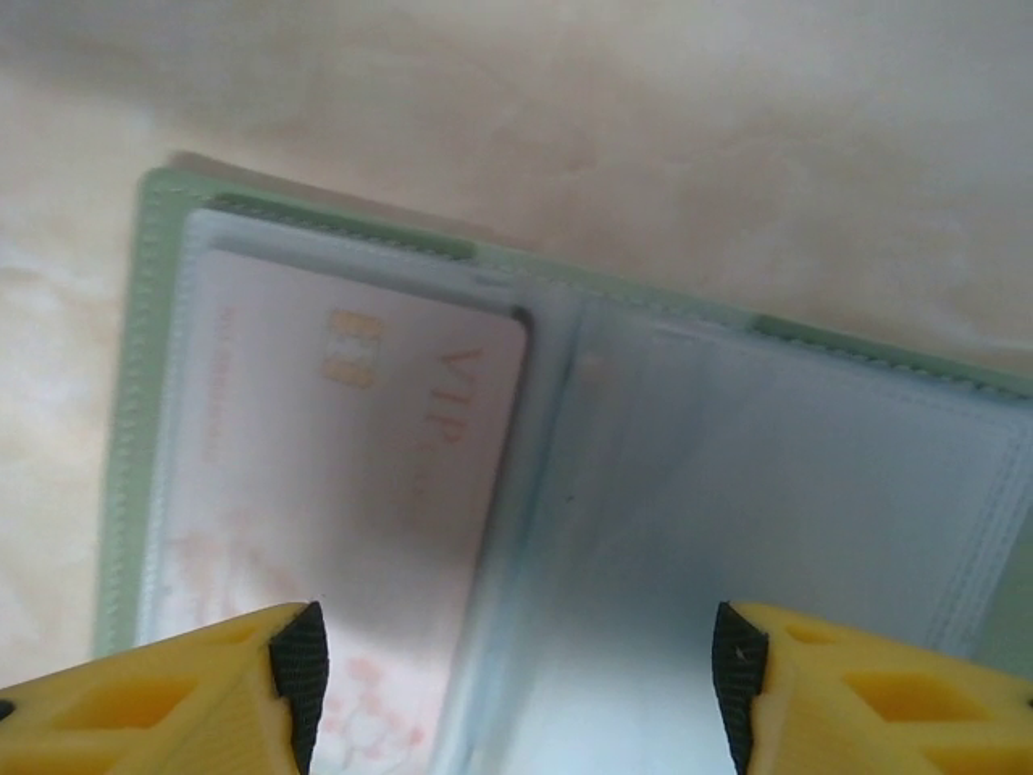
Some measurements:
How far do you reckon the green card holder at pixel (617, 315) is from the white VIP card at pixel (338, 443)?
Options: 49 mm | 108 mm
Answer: 49 mm
